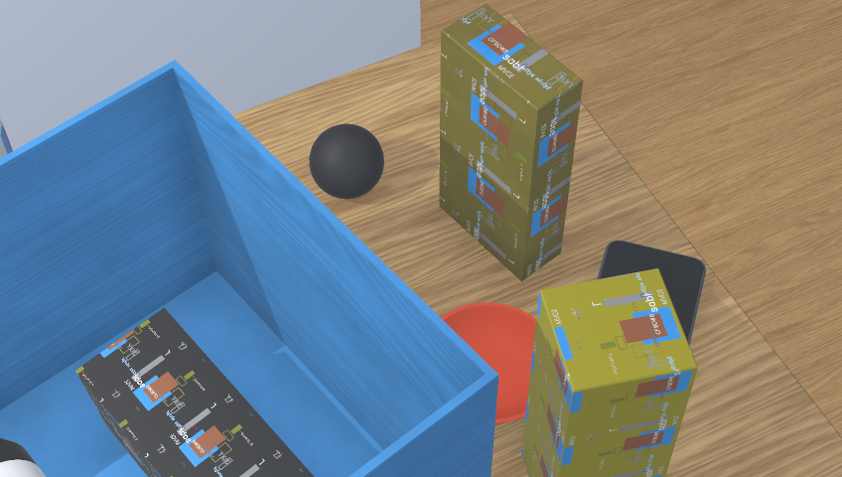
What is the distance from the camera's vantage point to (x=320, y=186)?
3.418 ft

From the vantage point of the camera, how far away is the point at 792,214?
2.067 meters

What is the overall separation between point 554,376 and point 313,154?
0.334 metres

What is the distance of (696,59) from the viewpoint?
2.263 m

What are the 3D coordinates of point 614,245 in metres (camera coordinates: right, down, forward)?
(0.145, 0.006, 1.025)

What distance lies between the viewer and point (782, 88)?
2222 mm

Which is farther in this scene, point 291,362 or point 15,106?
point 15,106

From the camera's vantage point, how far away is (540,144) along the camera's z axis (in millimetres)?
896

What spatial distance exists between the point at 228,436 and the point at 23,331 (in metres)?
0.172

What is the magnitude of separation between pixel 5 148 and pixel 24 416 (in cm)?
18.6

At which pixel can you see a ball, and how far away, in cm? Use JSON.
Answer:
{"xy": [347, 161], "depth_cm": 102.1}

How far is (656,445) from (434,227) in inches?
11.85

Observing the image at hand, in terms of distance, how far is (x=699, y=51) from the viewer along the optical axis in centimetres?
227.4

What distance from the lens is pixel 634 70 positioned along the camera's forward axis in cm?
224.9

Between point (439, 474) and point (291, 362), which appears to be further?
point (291, 362)

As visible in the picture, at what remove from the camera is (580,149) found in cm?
109.3

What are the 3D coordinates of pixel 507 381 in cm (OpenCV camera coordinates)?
(6.1, 10.0, 96.0)

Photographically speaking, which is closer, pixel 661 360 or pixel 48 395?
pixel 661 360
